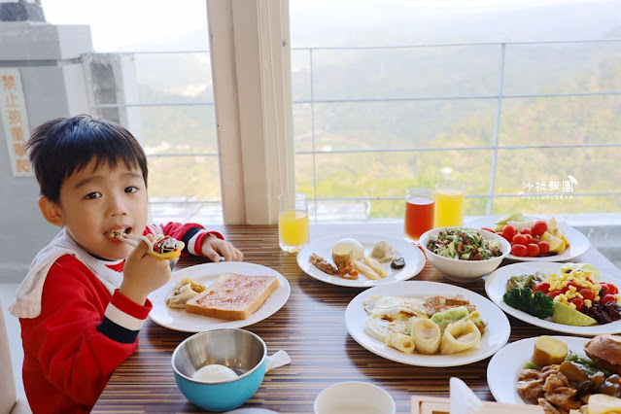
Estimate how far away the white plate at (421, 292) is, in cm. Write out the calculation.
Opposite edges: (343, 317), (510, 331)
Physical size ≈ 35.4 cm
Apparent size = √((510 − 343)² + (331 − 317)²) = 168 px
Focal length ≈ 480 px
Distance = focal length × physical size / apparent size = 480 × 35.4 / 168 = 101.1 cm
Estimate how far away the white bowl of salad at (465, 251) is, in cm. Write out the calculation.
Opposite edges: (419, 246), (511, 246)
Physical size ≈ 23.9 cm
Apparent size = 511 − 419 = 92 px
Distance = focal length × physical size / apparent size = 480 × 23.9 / 92 = 124.7 cm
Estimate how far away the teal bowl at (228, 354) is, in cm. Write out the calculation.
Opposite edges: (171, 366), (266, 366)
Physical size ≈ 17.0 cm
Apparent size = 266 − 171 = 95 px
Distance = focal length × physical size / apparent size = 480 × 17.0 / 95 = 85.9 cm
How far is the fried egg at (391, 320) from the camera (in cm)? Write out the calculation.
Opposite edges: (367, 316), (428, 316)
Physical size ≈ 13.4 cm
Apparent size = 428 − 367 = 61 px
Distance = focal length × physical size / apparent size = 480 × 13.4 / 61 = 105.4 cm
